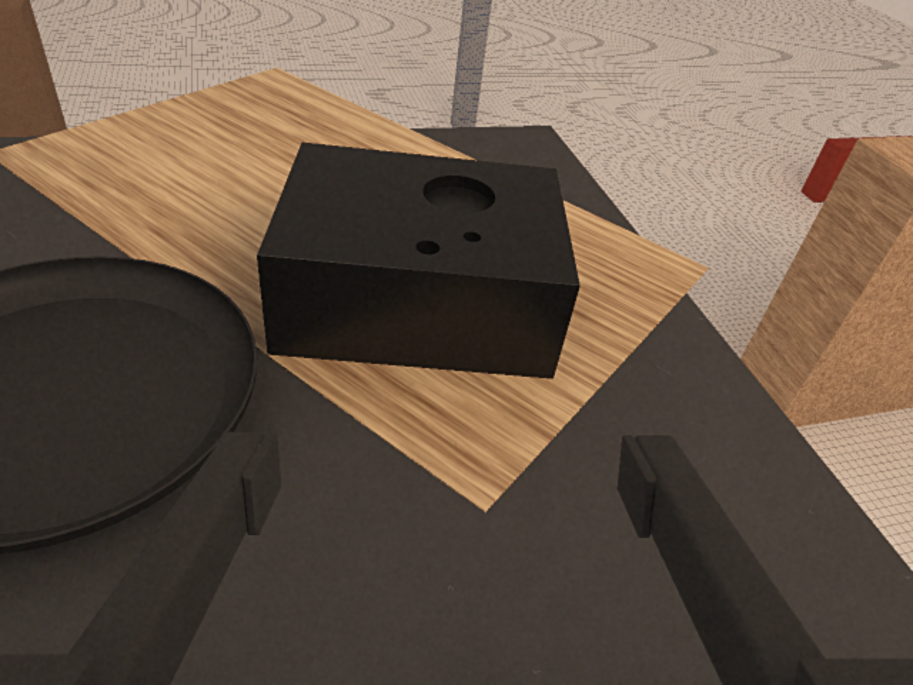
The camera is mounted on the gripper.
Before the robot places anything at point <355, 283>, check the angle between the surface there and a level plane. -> 90°.
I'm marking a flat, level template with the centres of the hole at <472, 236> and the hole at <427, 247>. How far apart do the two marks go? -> 3.2 centimetres.
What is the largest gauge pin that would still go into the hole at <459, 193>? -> 5.1 centimetres.
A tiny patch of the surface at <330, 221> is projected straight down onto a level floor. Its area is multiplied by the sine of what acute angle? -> 90°.
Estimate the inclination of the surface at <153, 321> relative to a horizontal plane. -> 0°.
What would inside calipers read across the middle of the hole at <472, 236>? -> 1.2 centimetres.
